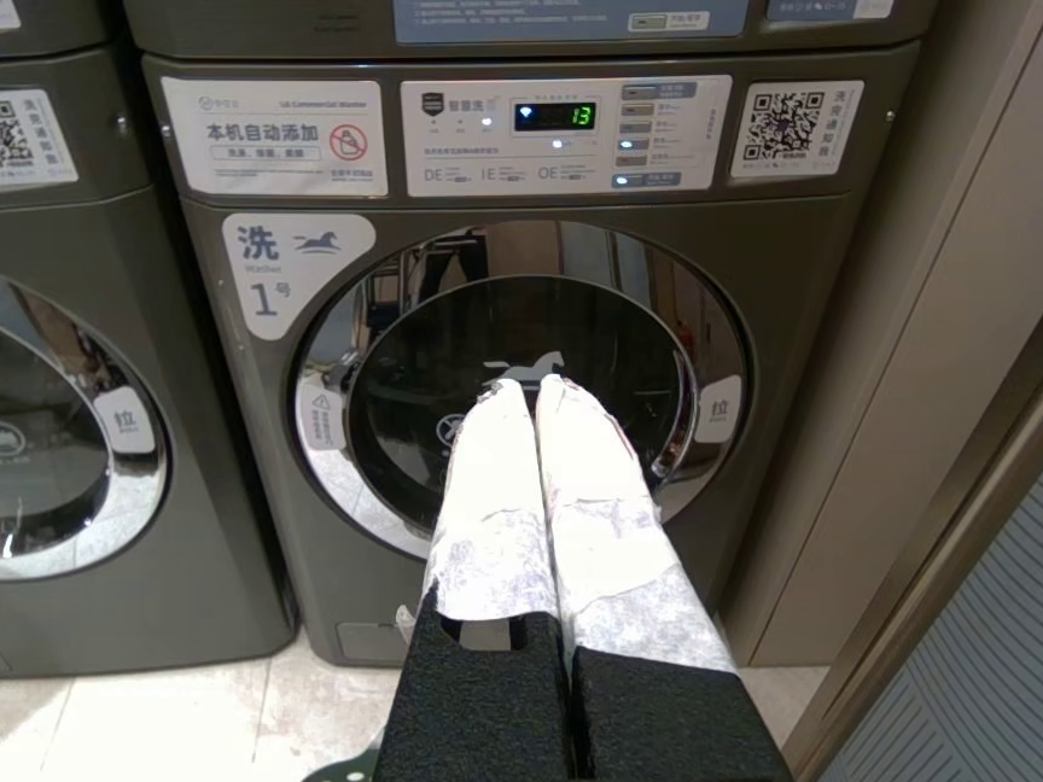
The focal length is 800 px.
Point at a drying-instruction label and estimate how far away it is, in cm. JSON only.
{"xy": [274, 136], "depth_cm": 69.4}
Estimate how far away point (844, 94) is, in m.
0.686
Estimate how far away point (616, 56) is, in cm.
64.5
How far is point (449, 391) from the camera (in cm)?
91.8
